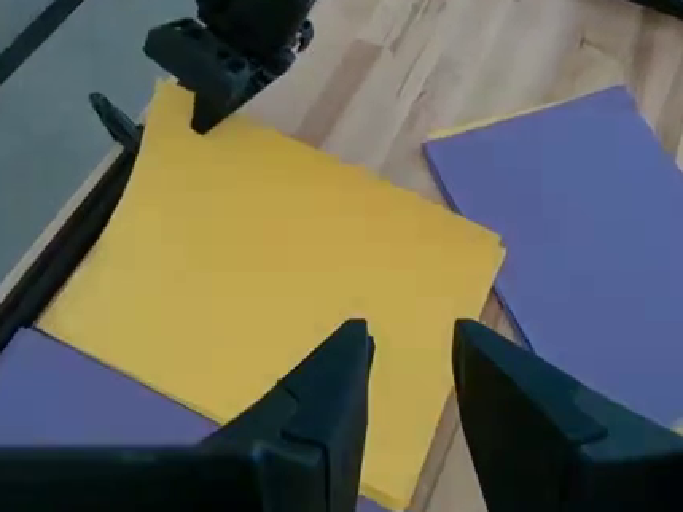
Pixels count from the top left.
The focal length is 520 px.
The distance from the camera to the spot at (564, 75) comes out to 54.4 centimetres.
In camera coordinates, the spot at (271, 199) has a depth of 46.3 centimetres.
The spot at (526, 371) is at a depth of 7.8 centimetres.
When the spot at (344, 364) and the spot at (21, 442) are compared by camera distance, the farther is the spot at (21, 442).
